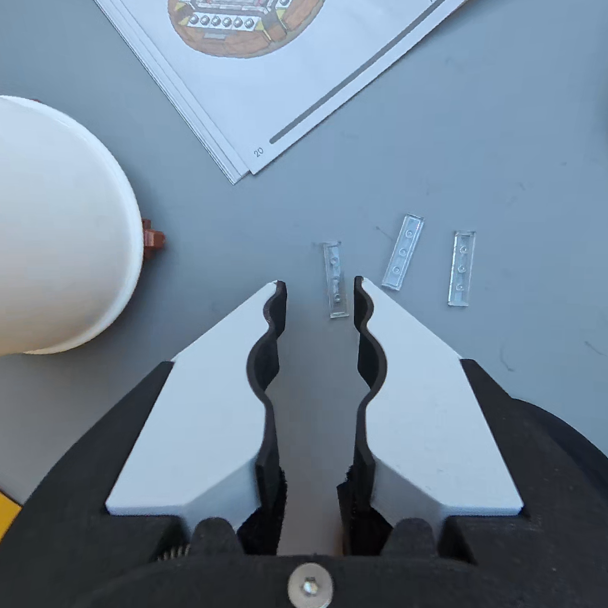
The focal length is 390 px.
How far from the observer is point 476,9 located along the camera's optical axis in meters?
0.15

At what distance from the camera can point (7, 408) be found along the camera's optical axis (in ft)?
0.57

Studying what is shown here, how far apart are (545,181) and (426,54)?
2.83 inches

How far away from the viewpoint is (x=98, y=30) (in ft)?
0.52

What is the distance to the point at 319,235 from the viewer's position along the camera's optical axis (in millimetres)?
166

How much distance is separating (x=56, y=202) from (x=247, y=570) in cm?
10.7

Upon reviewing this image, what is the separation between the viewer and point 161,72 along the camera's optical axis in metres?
0.16

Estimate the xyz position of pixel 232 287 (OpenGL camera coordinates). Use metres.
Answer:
(-0.030, 0.007, -0.169)

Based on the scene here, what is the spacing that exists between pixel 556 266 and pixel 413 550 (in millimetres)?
154

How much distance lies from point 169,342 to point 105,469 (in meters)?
0.10

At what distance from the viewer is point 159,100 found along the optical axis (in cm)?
16.2

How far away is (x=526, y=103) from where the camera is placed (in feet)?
0.52

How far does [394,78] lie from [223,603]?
17.7 centimetres

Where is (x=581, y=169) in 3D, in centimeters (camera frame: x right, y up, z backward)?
(11.8, 5.7, -16.0)

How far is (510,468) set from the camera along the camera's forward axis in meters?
0.07

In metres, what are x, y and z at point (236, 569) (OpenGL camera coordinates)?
(-0.009, -0.036, -0.051)

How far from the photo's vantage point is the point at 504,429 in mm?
73
